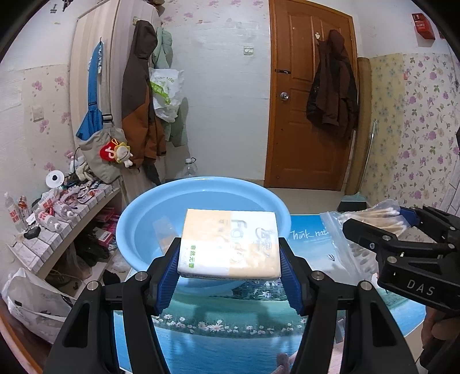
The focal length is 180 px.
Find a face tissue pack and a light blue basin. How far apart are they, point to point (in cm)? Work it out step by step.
Face tissue pack: at (222, 244), depth ≈ 10.4 cm
Light blue basin: at (170, 200), depth ≈ 33.5 cm
Gap across the image ≈ 11.5 cm
Depth gap = 33.5 - 10.4 = 23.1 cm
Total distance = √(gap across the image² + depth gap²) = √(11.5² + 23.1²) = 25.8 cm
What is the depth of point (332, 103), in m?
1.117
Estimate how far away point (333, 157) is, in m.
1.537
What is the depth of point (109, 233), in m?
0.871
